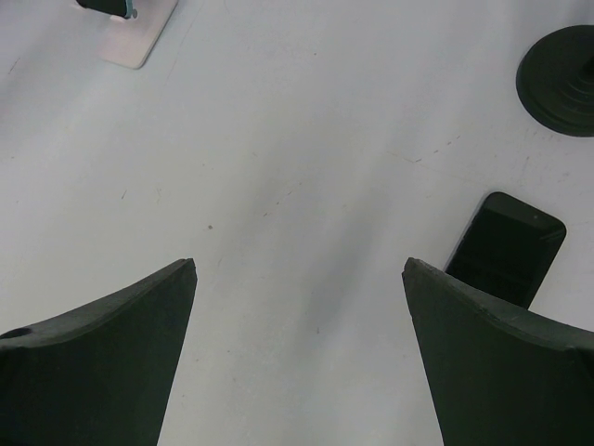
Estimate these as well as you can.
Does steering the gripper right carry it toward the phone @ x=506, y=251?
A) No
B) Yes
B) Yes
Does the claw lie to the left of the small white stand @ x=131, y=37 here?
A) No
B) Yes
A) No
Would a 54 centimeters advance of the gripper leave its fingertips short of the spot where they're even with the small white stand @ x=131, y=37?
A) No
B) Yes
A) No
